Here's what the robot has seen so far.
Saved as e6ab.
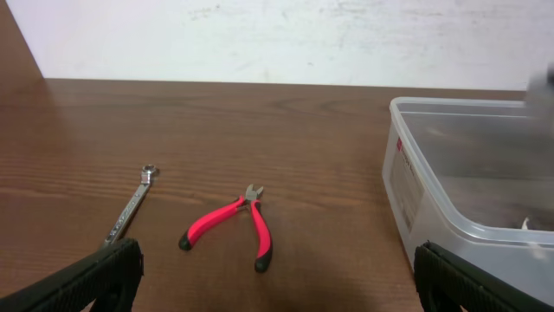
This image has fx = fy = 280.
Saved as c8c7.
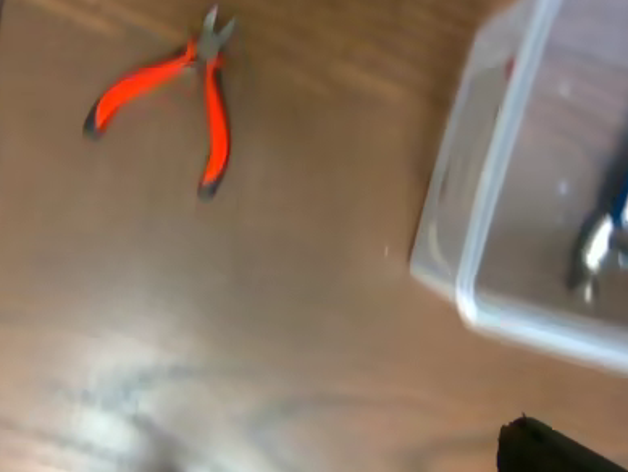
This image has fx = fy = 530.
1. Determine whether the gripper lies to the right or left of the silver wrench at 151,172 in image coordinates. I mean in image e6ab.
Right.
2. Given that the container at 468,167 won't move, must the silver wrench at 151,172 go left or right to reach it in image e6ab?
Right.
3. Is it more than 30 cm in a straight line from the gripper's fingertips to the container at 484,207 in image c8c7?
No.
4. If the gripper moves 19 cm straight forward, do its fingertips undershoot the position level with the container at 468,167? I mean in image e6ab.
Yes.
